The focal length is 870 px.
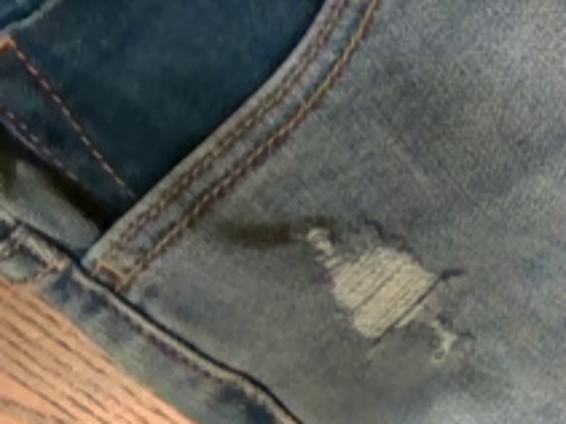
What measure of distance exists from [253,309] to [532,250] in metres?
0.060

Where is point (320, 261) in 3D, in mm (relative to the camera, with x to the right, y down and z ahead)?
(8, 10, 182)

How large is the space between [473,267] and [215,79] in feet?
0.210

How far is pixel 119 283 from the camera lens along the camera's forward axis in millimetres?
190

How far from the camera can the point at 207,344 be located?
0.631 ft

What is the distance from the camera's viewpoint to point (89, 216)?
18.9cm

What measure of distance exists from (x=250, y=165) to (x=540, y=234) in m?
0.061

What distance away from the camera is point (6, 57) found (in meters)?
0.184

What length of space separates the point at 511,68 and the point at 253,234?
0.062 metres

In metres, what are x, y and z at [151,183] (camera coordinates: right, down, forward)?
(-0.025, -0.006, 0.186)

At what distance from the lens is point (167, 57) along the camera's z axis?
7.07 inches

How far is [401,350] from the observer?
0.607ft

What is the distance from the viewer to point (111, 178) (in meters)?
0.187

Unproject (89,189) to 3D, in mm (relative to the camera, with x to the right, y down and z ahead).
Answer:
(-38, -5, 188)

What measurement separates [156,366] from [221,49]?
69 millimetres

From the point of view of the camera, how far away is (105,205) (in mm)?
188

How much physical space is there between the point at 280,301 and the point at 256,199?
22mm

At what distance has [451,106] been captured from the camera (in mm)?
169
